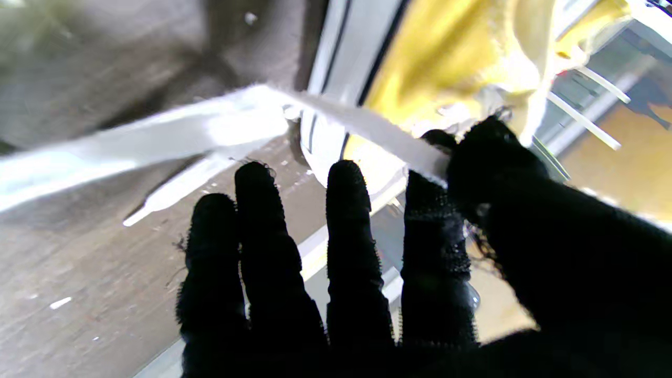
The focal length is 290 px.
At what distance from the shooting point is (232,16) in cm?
9.3

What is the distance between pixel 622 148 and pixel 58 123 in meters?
0.832

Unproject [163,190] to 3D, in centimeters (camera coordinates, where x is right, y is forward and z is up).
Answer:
(-8.4, 14.2, 0.2)

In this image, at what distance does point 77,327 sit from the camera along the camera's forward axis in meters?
0.194

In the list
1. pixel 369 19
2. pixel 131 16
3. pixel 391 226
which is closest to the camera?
pixel 131 16

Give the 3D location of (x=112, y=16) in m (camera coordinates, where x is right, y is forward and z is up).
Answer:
(-0.055, 0.071, 0.044)

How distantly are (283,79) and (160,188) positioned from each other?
7.9cm

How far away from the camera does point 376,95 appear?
4.75 inches

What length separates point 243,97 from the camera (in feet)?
0.419

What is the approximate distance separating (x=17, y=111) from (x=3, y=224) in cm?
4.9

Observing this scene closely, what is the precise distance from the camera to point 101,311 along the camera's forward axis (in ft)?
0.653

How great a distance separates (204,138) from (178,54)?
0.152 feet

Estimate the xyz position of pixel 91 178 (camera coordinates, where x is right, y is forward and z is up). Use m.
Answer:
(-0.090, 0.106, 0.006)

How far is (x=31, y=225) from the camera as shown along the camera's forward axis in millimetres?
103

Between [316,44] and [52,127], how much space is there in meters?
0.102

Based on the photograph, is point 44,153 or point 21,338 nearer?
point 44,153

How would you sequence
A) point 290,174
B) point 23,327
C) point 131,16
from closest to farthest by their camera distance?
point 131,16
point 23,327
point 290,174

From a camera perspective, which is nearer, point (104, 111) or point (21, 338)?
point (104, 111)

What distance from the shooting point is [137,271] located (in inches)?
7.44

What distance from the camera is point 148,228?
15.9 centimetres

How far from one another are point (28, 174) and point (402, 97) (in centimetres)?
13.2

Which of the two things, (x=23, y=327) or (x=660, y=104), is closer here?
(x=23, y=327)

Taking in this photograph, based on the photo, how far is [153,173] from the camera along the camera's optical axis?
0.416ft
